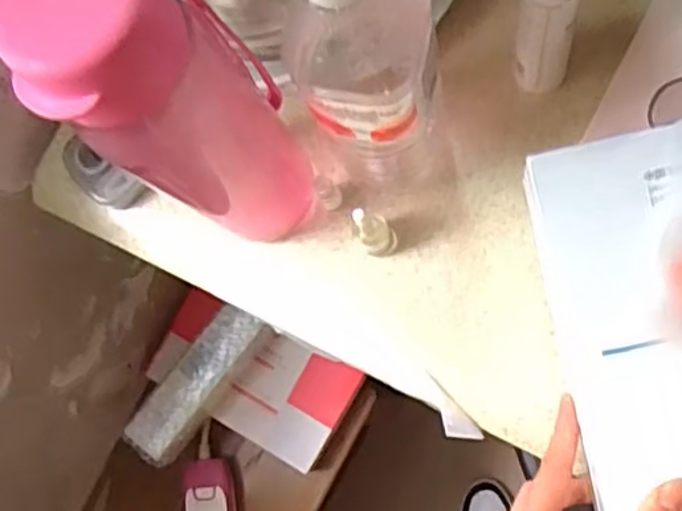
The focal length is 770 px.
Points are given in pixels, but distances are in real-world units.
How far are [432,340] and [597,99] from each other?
6.90 inches

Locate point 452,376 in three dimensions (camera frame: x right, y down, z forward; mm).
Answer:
(67, 74, 460)

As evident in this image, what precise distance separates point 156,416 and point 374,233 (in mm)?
405

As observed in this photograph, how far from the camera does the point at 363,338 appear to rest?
1.588ft

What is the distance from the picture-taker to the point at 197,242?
516 millimetres

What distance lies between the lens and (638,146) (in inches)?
16.11

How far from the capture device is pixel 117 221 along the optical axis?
51.7 cm

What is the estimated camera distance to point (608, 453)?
40.2cm

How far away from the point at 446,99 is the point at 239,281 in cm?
17.7

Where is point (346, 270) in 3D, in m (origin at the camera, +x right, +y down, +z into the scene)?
(0.004, 0.011, 0.485)

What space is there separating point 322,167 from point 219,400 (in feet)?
1.270

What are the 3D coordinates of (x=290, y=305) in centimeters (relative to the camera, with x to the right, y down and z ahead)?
(-3.2, 3.4, 50.3)

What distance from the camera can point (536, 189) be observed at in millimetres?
416

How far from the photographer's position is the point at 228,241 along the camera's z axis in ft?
1.673

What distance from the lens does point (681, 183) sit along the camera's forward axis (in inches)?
15.56

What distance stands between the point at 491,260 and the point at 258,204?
143 mm

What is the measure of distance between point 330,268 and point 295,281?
2.6cm

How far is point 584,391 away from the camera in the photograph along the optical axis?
41.2cm
